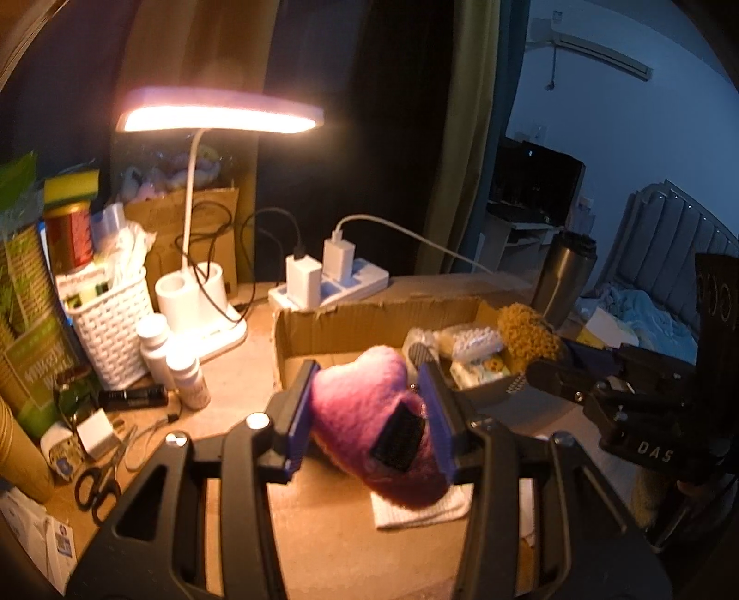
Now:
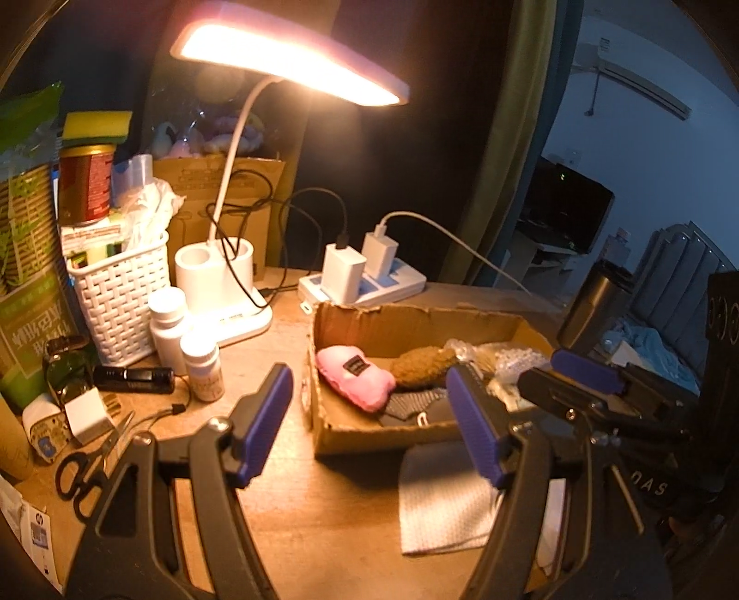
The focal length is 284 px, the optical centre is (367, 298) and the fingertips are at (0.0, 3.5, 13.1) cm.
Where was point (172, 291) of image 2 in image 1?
[155, 317]
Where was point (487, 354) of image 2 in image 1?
[448, 337]
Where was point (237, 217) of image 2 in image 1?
[205, 243]
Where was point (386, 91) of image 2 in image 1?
[303, 118]
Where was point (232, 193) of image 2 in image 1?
[197, 224]
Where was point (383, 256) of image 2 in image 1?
[342, 260]
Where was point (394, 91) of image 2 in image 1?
[310, 117]
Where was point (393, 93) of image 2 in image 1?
[310, 118]
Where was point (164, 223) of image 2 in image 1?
[141, 259]
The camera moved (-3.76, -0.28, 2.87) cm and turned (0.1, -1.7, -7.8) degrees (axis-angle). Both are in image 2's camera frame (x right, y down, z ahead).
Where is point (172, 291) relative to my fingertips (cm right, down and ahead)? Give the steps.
Match in image 1: (155, 317)
Lens distortion: too large to triangulate
Depth by eye: about 19.9 cm
Right of the camera: about -16.6 cm
Down from the camera: about -0.6 cm
Offset = (right, down, depth) - fingertips = (-16.6, -0.6, 19.9) - (0.0, 3.5, 13.1) = (-16.6, -4.1, 6.8) cm
If I closed now, would that point be between the fingertips? no
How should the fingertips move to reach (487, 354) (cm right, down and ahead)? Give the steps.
Match in image 1: (448, 337)
Lens distortion: too large to triangulate
Depth by eye: about 28.7 cm
Right of the camera: about 13.2 cm
Down from the camera: about 6.1 cm
Offset = (right, down, depth) - fingertips = (13.2, 6.1, 28.7) - (0.0, 3.5, 13.1) = (13.2, 2.6, 15.6) cm
If I closed now, would that point be between the fingertips? no
